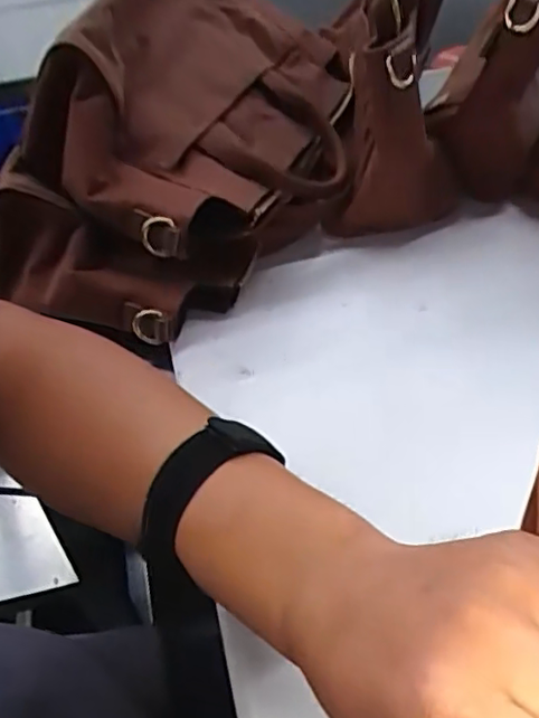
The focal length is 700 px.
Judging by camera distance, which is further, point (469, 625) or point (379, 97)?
point (379, 97)

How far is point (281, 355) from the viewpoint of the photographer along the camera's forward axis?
1.718ft

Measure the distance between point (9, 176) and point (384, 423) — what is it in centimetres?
33.1

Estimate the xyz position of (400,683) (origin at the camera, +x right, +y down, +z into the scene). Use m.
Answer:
(0.035, 0.087, 0.184)

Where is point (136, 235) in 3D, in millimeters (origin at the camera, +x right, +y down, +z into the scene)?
(-93, -87, 494)

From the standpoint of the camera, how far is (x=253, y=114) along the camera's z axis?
581 mm

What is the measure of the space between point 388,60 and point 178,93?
171mm

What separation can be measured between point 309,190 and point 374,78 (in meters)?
0.102

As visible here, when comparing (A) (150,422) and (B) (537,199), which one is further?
(B) (537,199)

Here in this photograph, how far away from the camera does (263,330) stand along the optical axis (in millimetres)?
532

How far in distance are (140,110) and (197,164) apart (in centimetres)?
7.6

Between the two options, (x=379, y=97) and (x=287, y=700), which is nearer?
(x=287, y=700)

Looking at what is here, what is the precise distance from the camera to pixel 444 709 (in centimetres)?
17.2

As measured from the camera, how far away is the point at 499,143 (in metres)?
0.564

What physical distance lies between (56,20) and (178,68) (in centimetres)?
54.3

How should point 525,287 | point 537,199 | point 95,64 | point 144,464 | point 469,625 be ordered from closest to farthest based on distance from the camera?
point 469,625, point 144,464, point 95,64, point 525,287, point 537,199

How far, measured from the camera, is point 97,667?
1.512 ft

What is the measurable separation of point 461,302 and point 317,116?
21.2cm

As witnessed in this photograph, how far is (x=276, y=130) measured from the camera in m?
0.588

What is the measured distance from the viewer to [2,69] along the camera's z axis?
3.214ft

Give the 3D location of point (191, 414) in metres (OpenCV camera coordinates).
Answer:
(-0.037, 0.026, 0.329)

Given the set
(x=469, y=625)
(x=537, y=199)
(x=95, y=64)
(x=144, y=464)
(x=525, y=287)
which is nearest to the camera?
(x=469, y=625)

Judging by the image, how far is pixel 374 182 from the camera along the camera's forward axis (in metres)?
0.562
